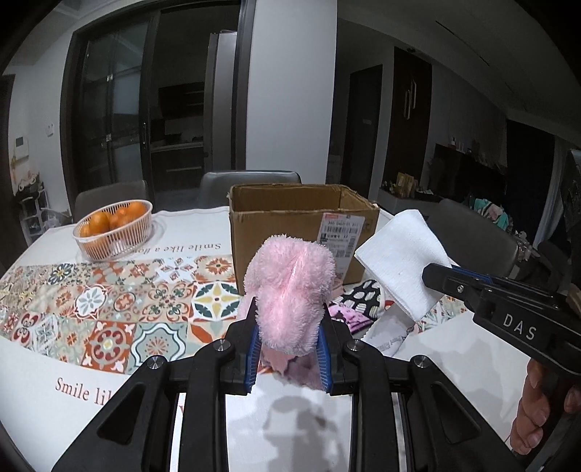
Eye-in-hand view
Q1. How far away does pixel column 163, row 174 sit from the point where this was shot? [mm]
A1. That's 2922 mm.

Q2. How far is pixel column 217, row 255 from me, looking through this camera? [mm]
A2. Somewhere near 472 mm.

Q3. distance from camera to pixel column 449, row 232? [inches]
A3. Depth: 22.6 in.

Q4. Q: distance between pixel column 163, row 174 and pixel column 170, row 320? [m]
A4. 3.370 m or so.

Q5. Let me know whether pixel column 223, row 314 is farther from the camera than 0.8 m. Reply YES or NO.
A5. NO

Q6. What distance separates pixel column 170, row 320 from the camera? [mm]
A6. Its depth is about 303 mm.

